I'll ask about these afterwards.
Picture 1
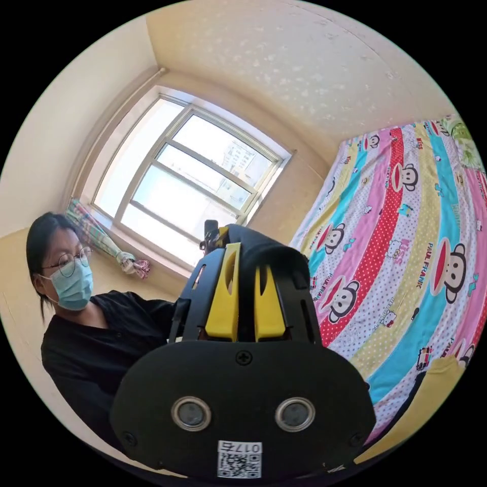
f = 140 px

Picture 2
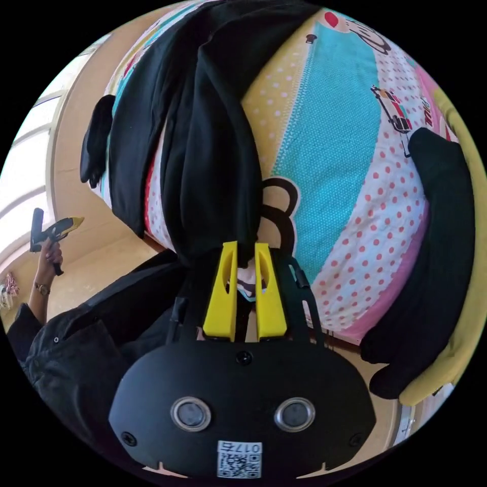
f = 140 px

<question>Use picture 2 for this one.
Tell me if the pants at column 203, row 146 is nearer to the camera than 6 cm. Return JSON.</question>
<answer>{"result": false}</answer>
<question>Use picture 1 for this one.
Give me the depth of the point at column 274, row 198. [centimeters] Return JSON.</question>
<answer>{"result_cm": 127.4}</answer>
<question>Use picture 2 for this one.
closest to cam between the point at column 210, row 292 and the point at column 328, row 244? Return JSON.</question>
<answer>{"result": "point at column 210, row 292"}</answer>
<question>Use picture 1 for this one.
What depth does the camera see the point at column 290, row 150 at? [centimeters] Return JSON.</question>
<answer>{"result_cm": 115.3}</answer>
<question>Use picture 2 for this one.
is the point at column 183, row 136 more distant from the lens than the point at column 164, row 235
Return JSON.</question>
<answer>{"result": false}</answer>
